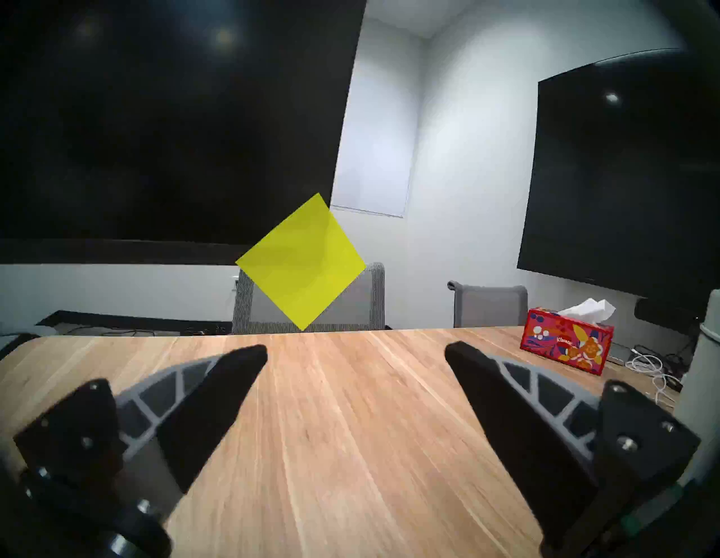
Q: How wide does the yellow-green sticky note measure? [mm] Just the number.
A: 76
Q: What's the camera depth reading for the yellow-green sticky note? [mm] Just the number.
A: 206
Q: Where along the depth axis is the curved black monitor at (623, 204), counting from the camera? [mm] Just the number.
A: 828
